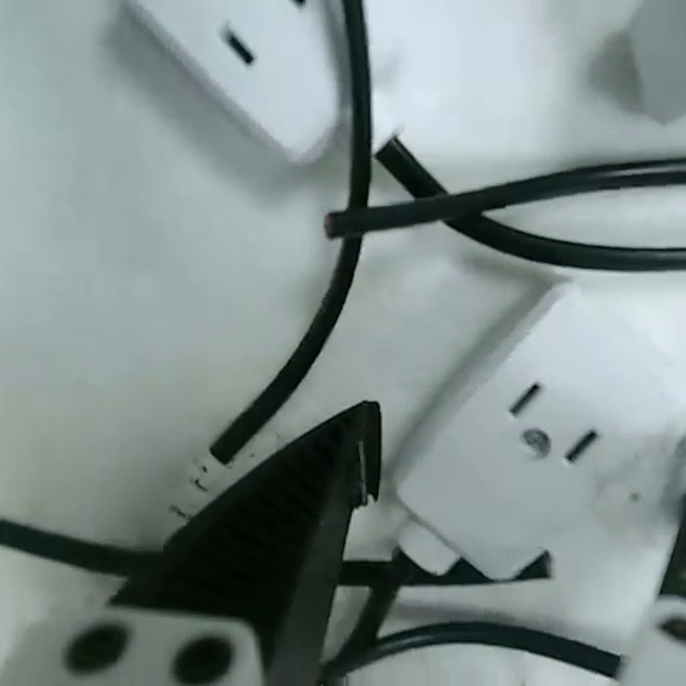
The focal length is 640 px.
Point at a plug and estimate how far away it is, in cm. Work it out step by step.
Pixel: (565, 399)
Opposite edges: (423, 566), (646, 343)
Size in the image = √((646 − 423)² + (566 − 343)²) = 315 px
True size ≈ 5.9 cm
Depth = focal length × true size / size in the image = 640 × 5.9 / 315 = 12.0 cm
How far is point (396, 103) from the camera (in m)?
0.123
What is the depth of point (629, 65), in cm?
11.6
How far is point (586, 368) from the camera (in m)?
0.113
